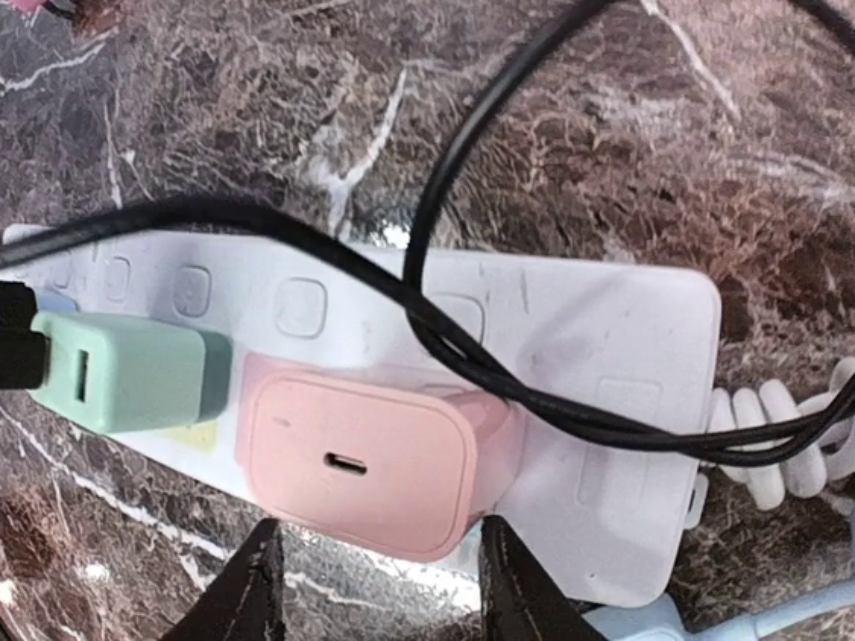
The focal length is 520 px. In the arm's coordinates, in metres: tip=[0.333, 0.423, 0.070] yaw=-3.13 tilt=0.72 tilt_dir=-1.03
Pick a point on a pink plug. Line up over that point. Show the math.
Pink plug: pixel (356, 462)
Going straight down, the gripper lands at: (459, 481)
Error right in the picture ≈ 0.001 m
Error up in the picture ≈ 0.019 m
Picture right, in the arm's axes = (cos(yaw), sin(yaw)) = (cos(-3.13), sin(-3.13)) = (-1.000, -0.012)
Picture up, in the arm's axes = (-sin(yaw), cos(yaw)) = (0.012, -1.000)
Move = error right × picture right + error up × picture up = 0.001 × (-1.000, -0.012) + 0.019 × (0.012, -1.000) = (-0.001, -0.019) m
New position = tip + move = (0.333, 0.423) + (-0.001, -0.019) = (0.332, 0.404) m
Length of the move = √((-0.001)² + (-0.019)²) = 0.019 m
Already lined up (within 0.02 m)? 0.019 < 0.02, so yes
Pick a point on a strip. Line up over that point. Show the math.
Strip: pixel (591, 353)
Going straight down, the gripper lands at: (459, 481)
Error right in the picture ≈ 0.039 m
Error up in the picture ≈ 0.037 m
Picture right, in the arm's axes = (cos(yaw), sin(yaw)) = (cos(-3.13), sin(-3.13)) = (-1.000, -0.012)
Picture up, in the arm's axes = (-sin(yaw), cos(yaw)) = (0.012, -1.000)
Move = error right × picture right + error up × picture up = 0.039 × (-1.000, -0.012) + 0.037 × (0.012, -1.000) = (-0.039, -0.037) m
New position = tip + move = (0.333, 0.423) + (-0.039, -0.037) = (0.294, 0.386) m
Length of the move = √((-0.039)² + (-0.037)²) = 0.054 m
Already lined up (within 0.02 m)? 0.054 ≥ 0.02, so no
